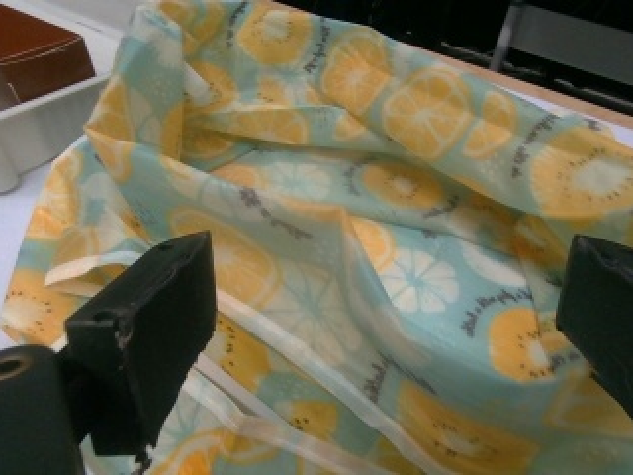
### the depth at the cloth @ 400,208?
Around 23.9 cm

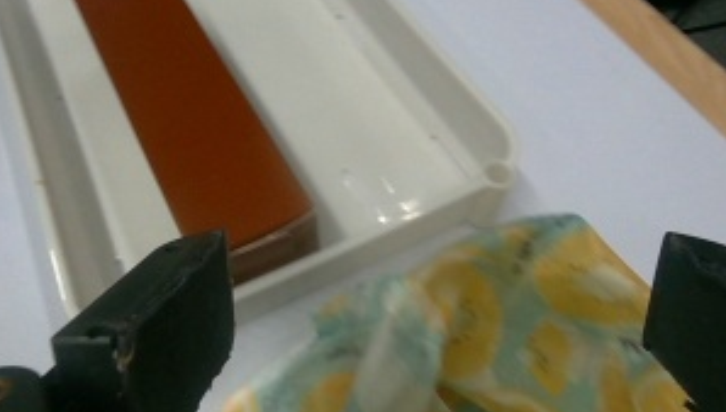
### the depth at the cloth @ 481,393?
Around 19.1 cm

